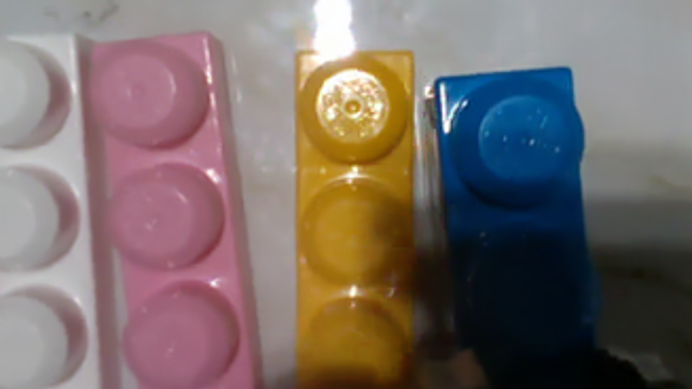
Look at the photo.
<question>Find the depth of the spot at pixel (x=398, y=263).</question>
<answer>Approximately 244 mm</answer>
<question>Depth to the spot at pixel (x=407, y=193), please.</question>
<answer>Approximately 245 mm</answer>
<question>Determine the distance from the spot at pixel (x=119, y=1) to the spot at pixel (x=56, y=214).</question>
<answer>Approximately 66 mm</answer>
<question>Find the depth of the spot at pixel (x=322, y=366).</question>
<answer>Approximately 245 mm</answer>
